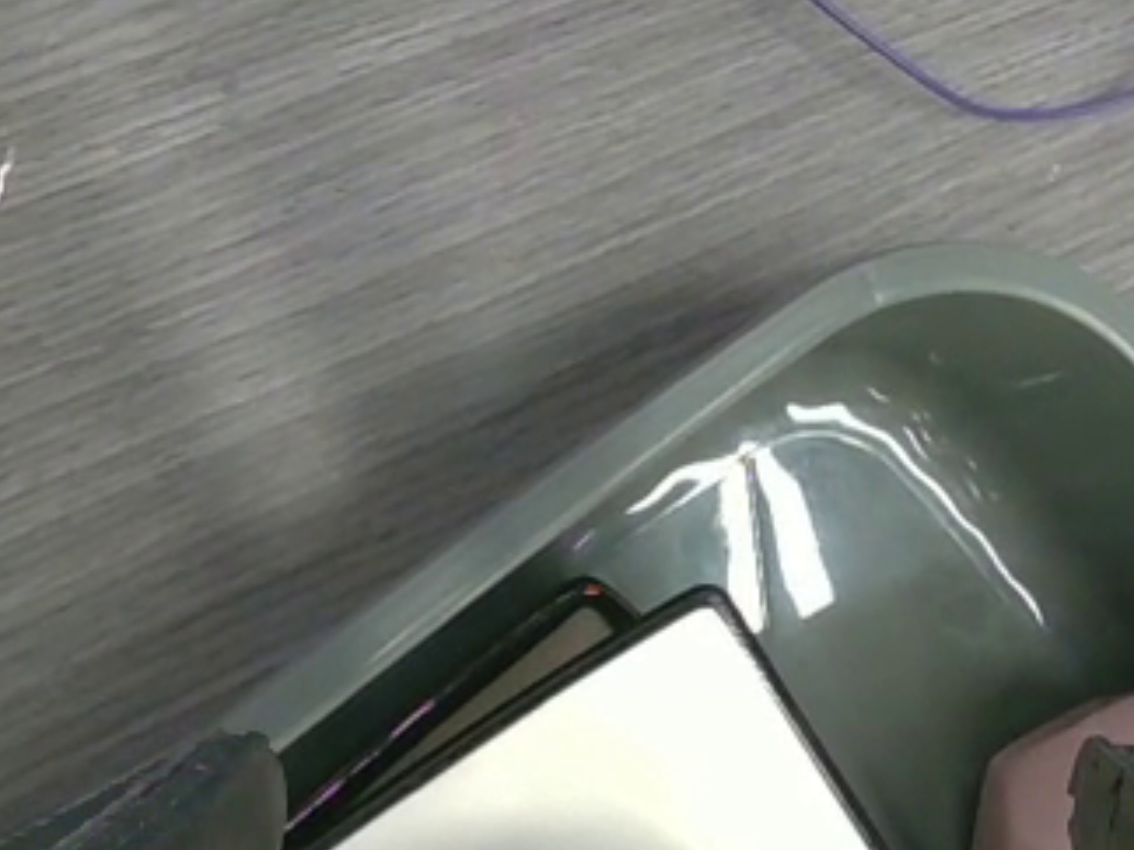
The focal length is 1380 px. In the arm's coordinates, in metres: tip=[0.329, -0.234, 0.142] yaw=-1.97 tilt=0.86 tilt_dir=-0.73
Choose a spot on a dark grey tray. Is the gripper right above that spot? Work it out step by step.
Dark grey tray: pixel (1051, 445)
Where the gripper would land: (473, 654)
Error right in the image: about 0.116 m
Error up in the image: about 0.038 m
Image right, in the arm's axes = (cos(yaw), sin(yaw)) = (cos(-1.97), sin(-1.97)) = (-0.389, -0.921)
Image up, in the arm's axes = (-sin(yaw), cos(yaw)) = (0.921, -0.389)
Move = error right * image right + error up * image up = 0.116 * (-0.389, -0.921) + 0.038 * (0.921, -0.389) = (-0.010, -0.122) m
Target = tip + move = (0.329, -0.234) + (-0.010, -0.122) = (0.319, -0.356) m
Length of the move = sqrt((-0.010)^2 + (-0.122)^2) = 0.122 m
Lined up (within 0.02 m)? 0.122 >= 0.02, so no
